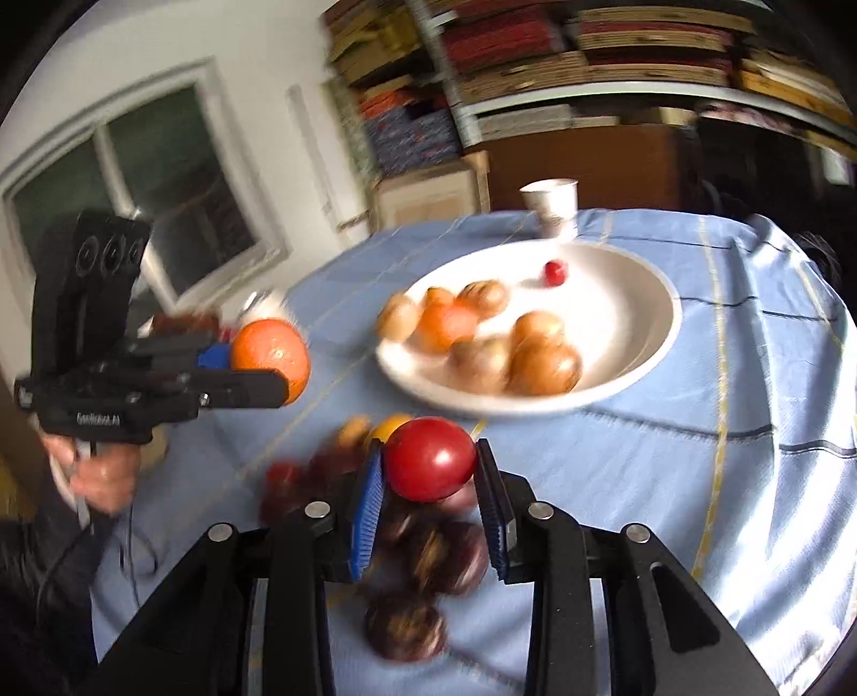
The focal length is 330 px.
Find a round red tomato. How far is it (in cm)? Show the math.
Location: (429, 458)
Opposite edges: (384, 464), (476, 454)
Apparent span = sqrt((476 - 384)**2 + (464 - 454)**2) = 93 px
True span ~ 3.1 cm
Distance from the camera = focal length * true span / apparent span = 330 * 3.1 / 93 = 11.0 cm
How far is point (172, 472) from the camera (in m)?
0.276
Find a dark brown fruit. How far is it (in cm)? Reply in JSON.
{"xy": [406, 629], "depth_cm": 10.9}
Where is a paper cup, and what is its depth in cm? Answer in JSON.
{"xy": [551, 199], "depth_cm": 38.6}
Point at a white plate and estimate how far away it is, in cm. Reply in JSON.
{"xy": [620, 308], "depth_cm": 25.7}
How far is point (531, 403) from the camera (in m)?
0.170
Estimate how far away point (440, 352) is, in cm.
26.7
